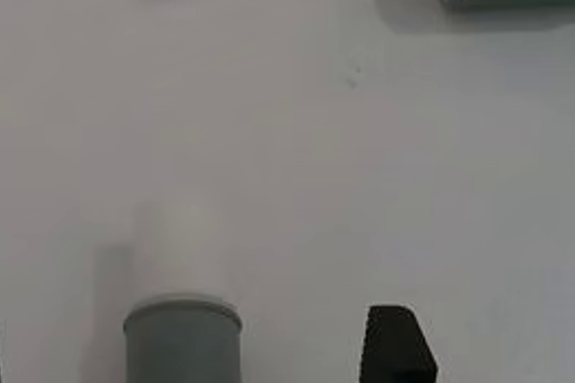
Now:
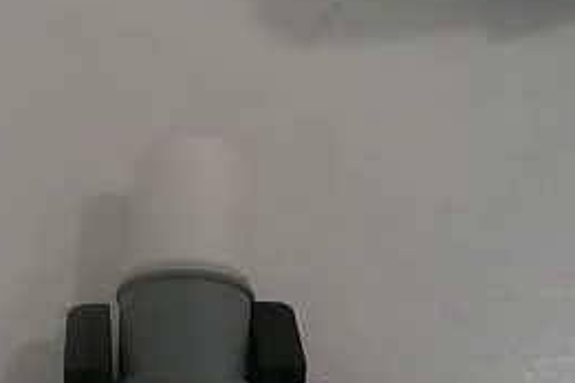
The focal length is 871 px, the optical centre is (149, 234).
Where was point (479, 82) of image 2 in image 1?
[491, 128]
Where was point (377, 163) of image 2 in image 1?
[402, 205]
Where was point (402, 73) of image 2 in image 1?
[420, 125]
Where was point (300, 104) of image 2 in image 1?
[330, 157]
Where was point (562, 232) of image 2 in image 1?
out of view
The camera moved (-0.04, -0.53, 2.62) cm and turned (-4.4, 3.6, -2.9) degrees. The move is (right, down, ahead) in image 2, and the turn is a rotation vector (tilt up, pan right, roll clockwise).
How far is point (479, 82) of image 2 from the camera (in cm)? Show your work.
Same point in image 1: (491, 128)
Lens distortion: small
Without the rotation = (491, 128) rotated by (4.4, -3.6, 2.9) degrees = (439, 79)
Shift in x = 439 - 479 = -40 px
Pixels from centre = 439 - 149 = 290 px
Depth = (focal length · move right - pixels from centre · move ahead) / shift = (871 · (-0.04) - 290 · 2.62) / (-40) = (-34.84 - 759.8) / (-40) = -794.64 / (-40) = 19.9 cm
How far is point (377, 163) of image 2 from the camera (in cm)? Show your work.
Same point in image 1: (402, 205)
Lens distortion: small
Without the rotation = (402, 205) rotated by (4.4, -3.6, 2.9) degrees = (348, 150)
Shift in x = 348 - 377 = -29 px
Pixels from centre = 348 - 149 = 199 px
Depth = (focal length · move right - pixels from centre · move ahead) / shift = (871 · (-0.04) - 199 · 2.62) / (-29) = (-34.84 - 521.38) / (-29) = -556.22 / (-29) = 19.2 cm
